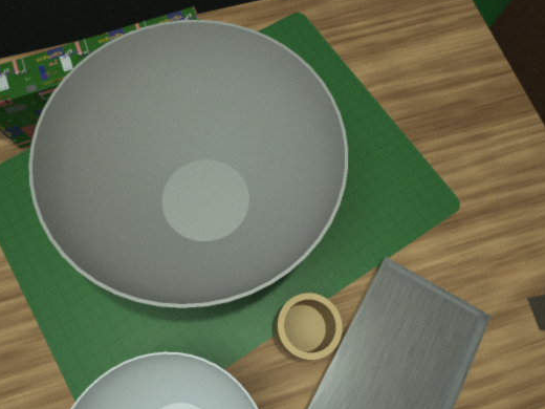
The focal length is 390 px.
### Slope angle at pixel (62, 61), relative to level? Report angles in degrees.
0

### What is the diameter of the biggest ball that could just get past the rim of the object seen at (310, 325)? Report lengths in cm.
3.8

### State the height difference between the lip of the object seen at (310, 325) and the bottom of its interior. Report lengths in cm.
4.0

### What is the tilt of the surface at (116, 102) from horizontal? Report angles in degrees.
59

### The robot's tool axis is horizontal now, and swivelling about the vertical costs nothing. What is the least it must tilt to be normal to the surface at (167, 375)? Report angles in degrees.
33

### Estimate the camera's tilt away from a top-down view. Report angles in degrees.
20

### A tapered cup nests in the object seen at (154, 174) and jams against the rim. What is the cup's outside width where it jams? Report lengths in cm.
20.6

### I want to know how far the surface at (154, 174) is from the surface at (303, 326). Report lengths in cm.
18.4

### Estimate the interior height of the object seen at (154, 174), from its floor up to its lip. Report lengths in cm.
9.7

